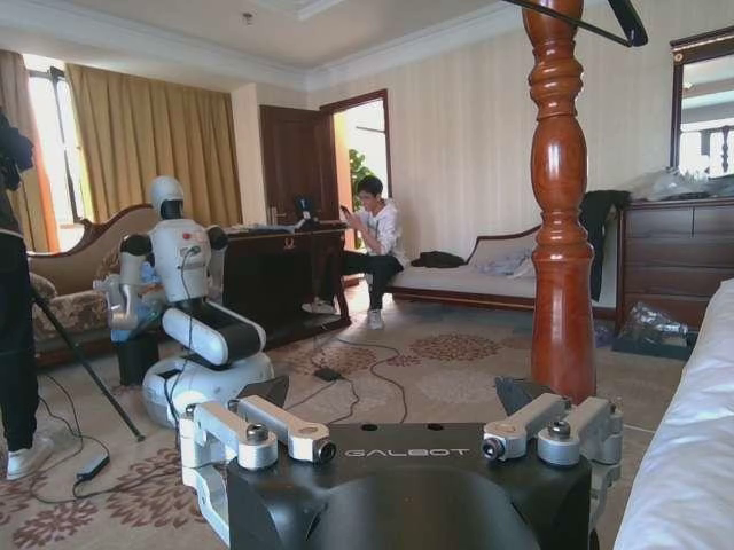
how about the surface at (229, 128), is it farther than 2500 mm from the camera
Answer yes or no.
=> Yes
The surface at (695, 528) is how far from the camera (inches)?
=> The surface at (695, 528) sits about 14.5 in away.
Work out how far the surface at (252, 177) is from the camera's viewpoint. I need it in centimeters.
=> It's 467.8 cm away.
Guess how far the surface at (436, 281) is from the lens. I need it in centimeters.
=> It's 351.2 cm away.
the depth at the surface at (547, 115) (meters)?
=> Estimated at 0.653 m.
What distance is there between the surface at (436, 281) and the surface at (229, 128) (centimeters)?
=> 296.8 cm
